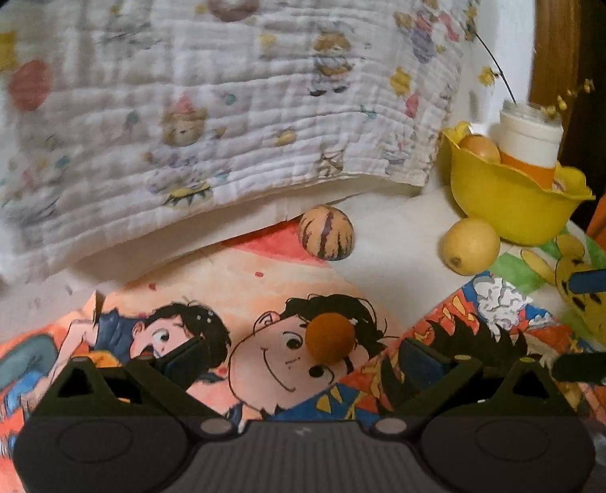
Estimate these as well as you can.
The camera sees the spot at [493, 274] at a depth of 25.5 cm.
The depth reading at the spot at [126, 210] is 15.5 cm.
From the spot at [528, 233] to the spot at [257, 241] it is 30.6 cm.
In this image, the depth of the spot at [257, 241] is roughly 28.0 cm.
